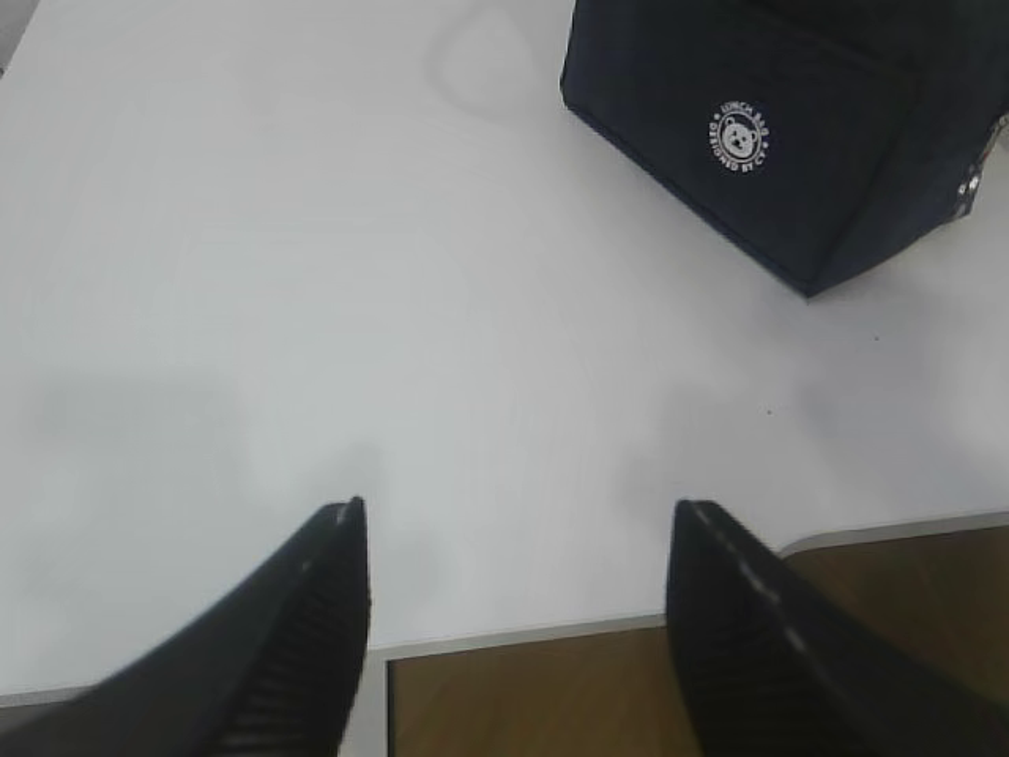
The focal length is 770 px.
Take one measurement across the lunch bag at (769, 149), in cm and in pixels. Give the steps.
True size ≈ 18.4 cm
Edge pixels: (617, 149), (990, 149)
Size in the image = 990 − 617 = 373 px
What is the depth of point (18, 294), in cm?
40.7
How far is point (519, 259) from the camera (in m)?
0.404
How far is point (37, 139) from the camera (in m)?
0.491
